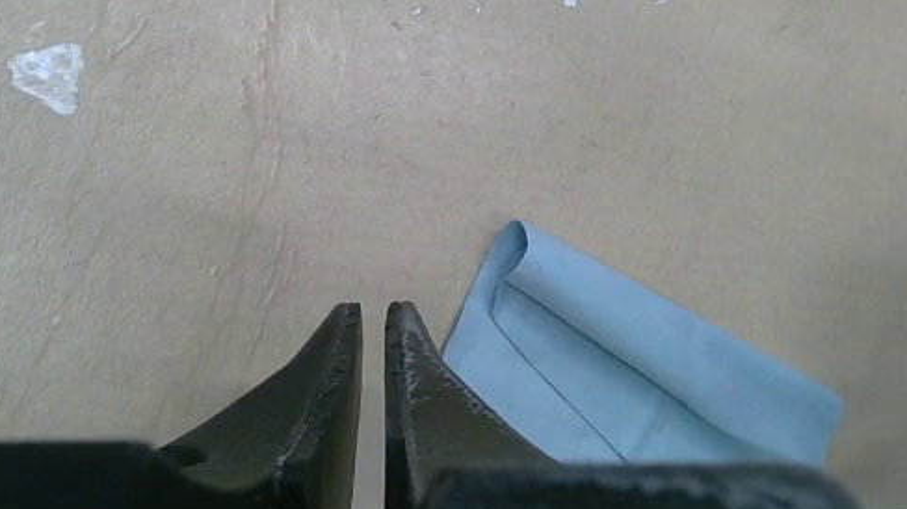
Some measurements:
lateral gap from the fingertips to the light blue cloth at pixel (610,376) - right 0.066 meters
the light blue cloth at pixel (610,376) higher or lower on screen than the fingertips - lower
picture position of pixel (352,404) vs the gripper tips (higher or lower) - lower
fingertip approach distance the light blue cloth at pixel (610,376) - 0.023 meters
